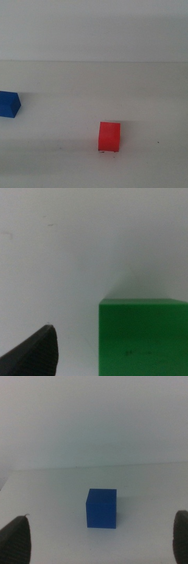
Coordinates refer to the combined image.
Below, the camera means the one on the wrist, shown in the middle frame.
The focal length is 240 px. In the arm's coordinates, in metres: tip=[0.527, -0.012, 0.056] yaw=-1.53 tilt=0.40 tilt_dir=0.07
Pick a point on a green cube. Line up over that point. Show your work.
Green cube: at (147, 337)
Where the gripper would land: (129, 343)
Offset right in the image ≈ 0.009 m
Offset up in the image ≈ 0.004 m
Image right, in the arm's axes = (cos(yaw), sin(yaw)) = (cos(-1.53), sin(-1.53)) = (0.041, -0.999)
Image up, in the arm's axes = (-sin(yaw), cos(yaw)) = (0.999, 0.041)
Move = offset right × image right + offset up × image up = 0.009 × (0.041, -0.999) + 0.004 × (0.999, 0.041) = (0.004, -0.009) m
Target = tip + move = (0.527, -0.012) + (0.004, -0.009) = (0.531, -0.021) m
Distance to move = √(0.004² + (-0.009)²) = 0.010 m
Already lined up (within 0.02 m)? 0.010 < 0.02, so yes
